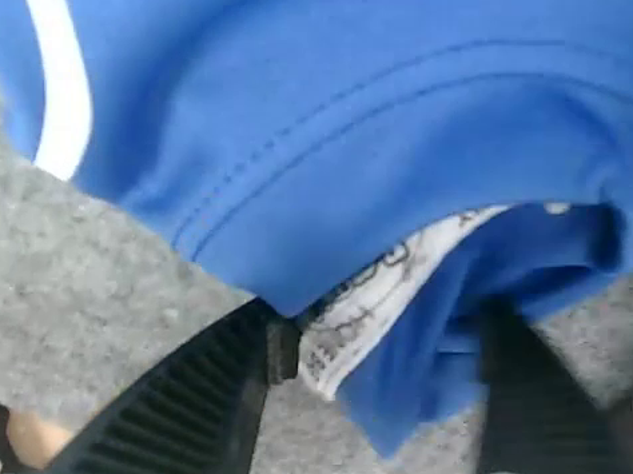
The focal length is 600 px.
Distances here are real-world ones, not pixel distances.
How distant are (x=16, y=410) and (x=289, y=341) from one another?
86 millimetres

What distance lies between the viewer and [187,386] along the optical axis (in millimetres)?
98

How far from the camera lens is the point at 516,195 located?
0.319ft

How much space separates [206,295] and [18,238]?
40mm

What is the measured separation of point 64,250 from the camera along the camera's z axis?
129 millimetres

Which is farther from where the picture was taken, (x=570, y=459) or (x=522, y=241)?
(x=522, y=241)

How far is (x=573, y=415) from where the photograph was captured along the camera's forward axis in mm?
92

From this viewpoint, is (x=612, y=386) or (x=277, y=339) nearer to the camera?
(x=277, y=339)

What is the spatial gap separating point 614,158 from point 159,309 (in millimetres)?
96

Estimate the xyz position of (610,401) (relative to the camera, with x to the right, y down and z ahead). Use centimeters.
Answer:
(6.7, 3.8, 13.8)

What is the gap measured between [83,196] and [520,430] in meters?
0.091

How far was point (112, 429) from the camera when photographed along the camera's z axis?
8.9 centimetres

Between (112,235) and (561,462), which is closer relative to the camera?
(561,462)

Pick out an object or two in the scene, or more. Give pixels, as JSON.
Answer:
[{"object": "white label", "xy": [363, 290]}]

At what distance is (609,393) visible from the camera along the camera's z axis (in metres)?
0.136

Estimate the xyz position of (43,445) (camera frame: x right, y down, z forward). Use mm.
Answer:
(-71, 54, 165)

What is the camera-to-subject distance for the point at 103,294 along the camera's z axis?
0.134 meters

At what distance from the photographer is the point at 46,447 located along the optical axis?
16.5 centimetres
